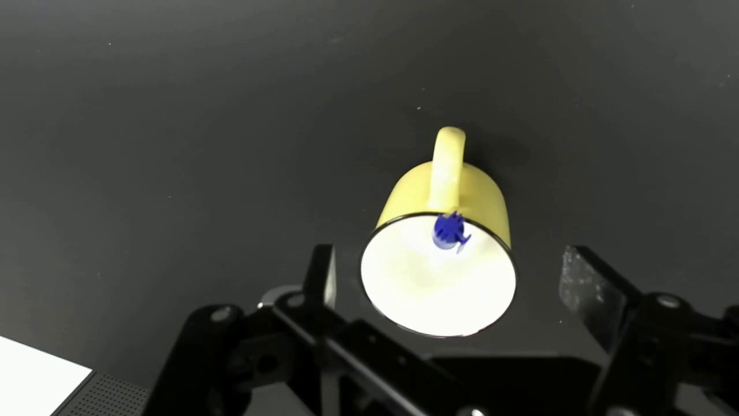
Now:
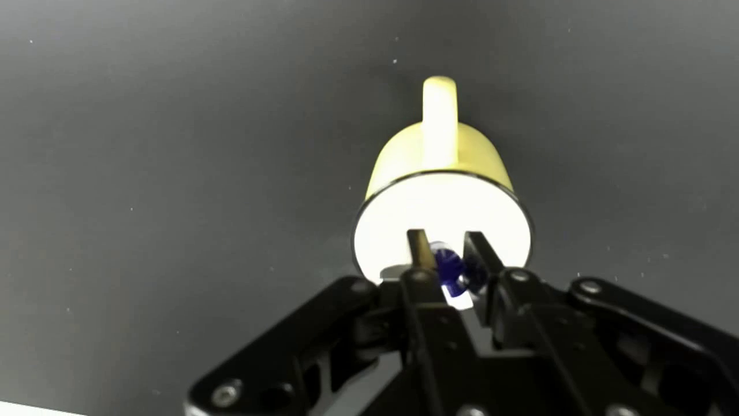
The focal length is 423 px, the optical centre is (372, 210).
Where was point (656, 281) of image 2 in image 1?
hidden
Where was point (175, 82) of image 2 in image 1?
[226, 97]
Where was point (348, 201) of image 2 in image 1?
[363, 221]
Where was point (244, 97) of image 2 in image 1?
[283, 118]
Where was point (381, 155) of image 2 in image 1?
[396, 187]
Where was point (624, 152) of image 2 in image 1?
[619, 212]
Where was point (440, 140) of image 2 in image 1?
[443, 187]
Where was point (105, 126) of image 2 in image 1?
[161, 126]
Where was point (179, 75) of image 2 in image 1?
[230, 92]
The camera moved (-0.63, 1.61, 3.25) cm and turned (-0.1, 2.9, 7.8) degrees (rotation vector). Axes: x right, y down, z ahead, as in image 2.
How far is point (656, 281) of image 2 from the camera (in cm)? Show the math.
Same point in image 1: hidden, so can't triangulate
Estimated depth ≈ 33.8 cm
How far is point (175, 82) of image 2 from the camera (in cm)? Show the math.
Same point in image 1: (226, 97)
Lens distortion: small
Without the rotation = (226, 97) rotated by (0.1, -2.9, -7.8) degrees = (187, 117)
Shift in y = 117 − 82 = 35 px
Pixels from centre = 117 − 210 = -93 px
Depth = (focal length × move down − pixels from centre × move ahead) / shift = (423 × 1.61 − (-93) × 3.25) / 35 = (681.03 − (-302.25)) / 35 = 983.28 / 35 = 28.1 cm
